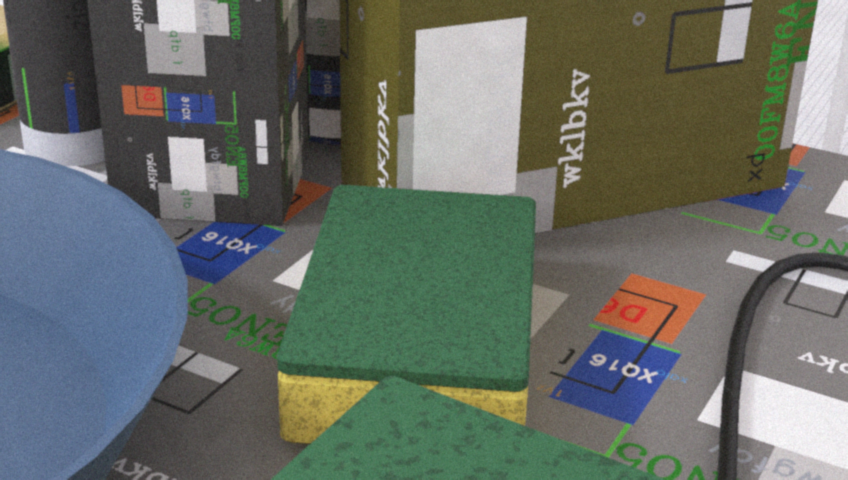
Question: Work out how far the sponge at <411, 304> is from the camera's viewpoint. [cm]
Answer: 39.4 cm

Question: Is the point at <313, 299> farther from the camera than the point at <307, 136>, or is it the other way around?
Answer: the point at <307, 136>

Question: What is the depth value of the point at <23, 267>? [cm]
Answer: 44.1 cm

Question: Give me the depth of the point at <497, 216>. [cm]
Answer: 44.5 cm

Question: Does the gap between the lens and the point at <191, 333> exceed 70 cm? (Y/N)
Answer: N

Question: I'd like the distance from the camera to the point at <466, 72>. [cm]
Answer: 45.2 cm

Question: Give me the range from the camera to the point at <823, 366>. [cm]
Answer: 42.5 cm

